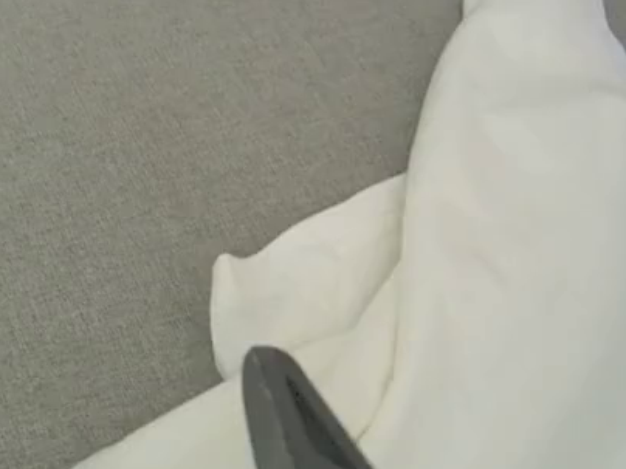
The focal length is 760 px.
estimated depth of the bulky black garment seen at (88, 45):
Not in frame
garment position in the image:
(601, 339)
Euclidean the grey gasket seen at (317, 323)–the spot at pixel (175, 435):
Grey gasket not visible
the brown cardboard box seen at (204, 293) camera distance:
Not in the image
